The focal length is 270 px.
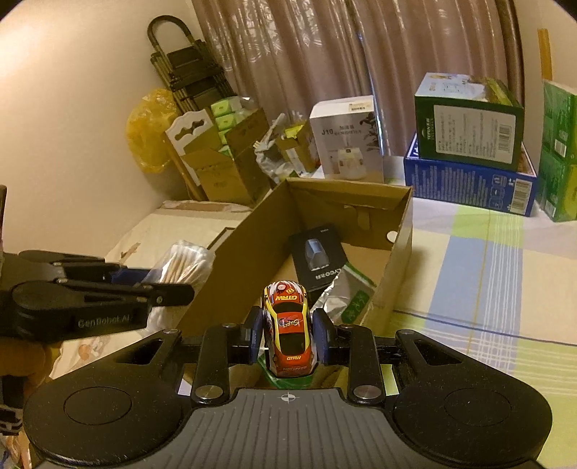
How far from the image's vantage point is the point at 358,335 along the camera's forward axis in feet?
0.29

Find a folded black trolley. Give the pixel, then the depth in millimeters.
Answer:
[188,72], 1404 millimeters

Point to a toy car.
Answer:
(289, 328)

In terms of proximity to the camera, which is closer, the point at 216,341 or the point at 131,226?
the point at 216,341

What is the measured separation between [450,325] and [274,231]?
0.997ft

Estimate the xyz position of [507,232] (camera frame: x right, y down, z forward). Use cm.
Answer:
(39.4, -3.2, 36.8)

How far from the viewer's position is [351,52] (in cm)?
110.9

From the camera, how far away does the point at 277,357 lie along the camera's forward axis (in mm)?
121

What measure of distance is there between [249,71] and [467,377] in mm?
1925

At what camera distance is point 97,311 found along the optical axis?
0.11 m

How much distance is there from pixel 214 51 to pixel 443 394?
2.14 metres

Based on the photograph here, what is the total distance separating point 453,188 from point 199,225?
107.5 cm

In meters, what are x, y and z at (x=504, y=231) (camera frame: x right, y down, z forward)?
(0.388, -0.033, 0.369)

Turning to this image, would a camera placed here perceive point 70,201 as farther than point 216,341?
Yes

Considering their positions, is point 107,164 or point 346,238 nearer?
point 346,238

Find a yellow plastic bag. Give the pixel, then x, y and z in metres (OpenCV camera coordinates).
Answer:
[148,126], at (-0.745, -0.653, 1.186)

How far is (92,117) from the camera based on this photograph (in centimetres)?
106.2

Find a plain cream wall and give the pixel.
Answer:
(61, 108)

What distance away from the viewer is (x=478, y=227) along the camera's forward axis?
39.9cm

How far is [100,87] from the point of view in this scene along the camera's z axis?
40.64 inches

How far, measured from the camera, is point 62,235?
1090mm
